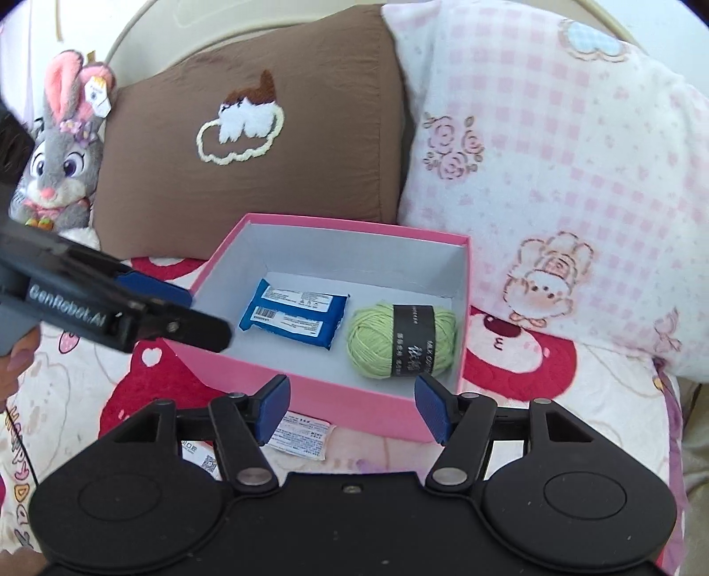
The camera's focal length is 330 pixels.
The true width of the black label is four centimetres.
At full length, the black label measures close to seven centimetres.
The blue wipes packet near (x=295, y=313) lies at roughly forty-one centimetres from the camera.
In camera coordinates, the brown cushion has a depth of thirty-seven centimetres.
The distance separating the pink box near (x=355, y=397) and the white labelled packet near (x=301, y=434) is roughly ten centimetres.
